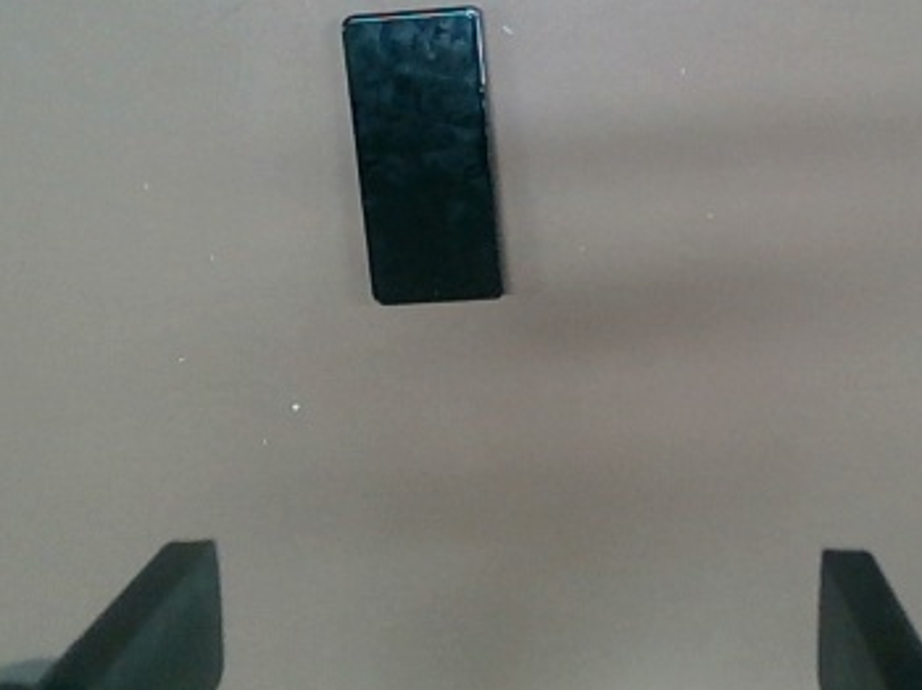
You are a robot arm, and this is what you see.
Along the direction of approach, how far does the phone located at 412,64 lie ahead of the tips?
[A] 15.3in [B] 41.0in [C] 25.1in
[A] 15.3in
Looking at the image, is the phone located at 412,64 situated on the gripper's left or right?
[A] left [B] right
[A] left
I'm the arm. In my wrist camera, how far is the phone located at 412,64 above or below where I'm pointing?
[A] down: 3.5in [B] up: 3.5in
[B] up: 3.5in
